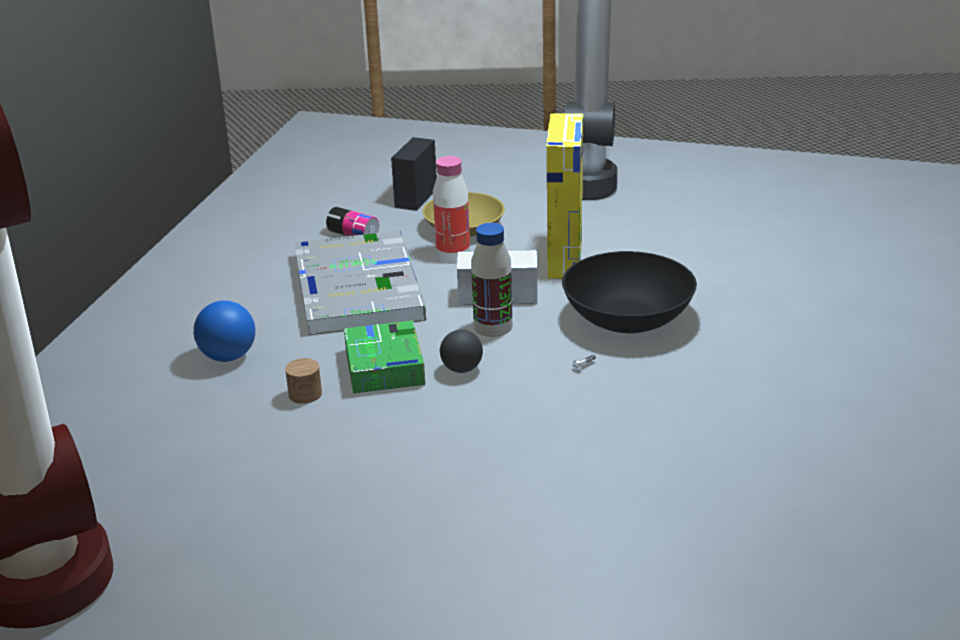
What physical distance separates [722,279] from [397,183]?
1.489ft

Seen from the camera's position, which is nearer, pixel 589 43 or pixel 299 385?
pixel 299 385

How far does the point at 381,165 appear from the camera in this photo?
189.7 centimetres

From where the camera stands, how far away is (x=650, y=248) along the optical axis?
165.1cm

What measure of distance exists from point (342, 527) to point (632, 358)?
39.7 centimetres

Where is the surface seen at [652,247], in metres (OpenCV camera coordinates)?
(0.215, -0.090, 1.653)

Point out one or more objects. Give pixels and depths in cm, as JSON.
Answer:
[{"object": "box", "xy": [414, 173], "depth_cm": 173.6}, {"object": "ball", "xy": [461, 351], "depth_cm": 139.0}]

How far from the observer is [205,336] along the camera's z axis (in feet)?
4.64

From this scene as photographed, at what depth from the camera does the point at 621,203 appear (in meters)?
1.76

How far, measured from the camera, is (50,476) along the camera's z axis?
1.07m

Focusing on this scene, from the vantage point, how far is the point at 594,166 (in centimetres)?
176.5

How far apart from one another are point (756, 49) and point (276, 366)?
336.5 centimetres

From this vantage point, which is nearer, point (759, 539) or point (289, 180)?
point (759, 539)

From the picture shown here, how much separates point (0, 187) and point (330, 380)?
554 mm

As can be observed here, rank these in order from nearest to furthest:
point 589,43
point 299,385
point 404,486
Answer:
point 404,486, point 299,385, point 589,43

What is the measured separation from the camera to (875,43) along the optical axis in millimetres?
4438

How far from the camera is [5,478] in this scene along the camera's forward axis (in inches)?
41.23

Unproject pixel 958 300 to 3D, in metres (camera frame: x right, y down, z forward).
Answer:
(0.547, -0.022, 1.517)
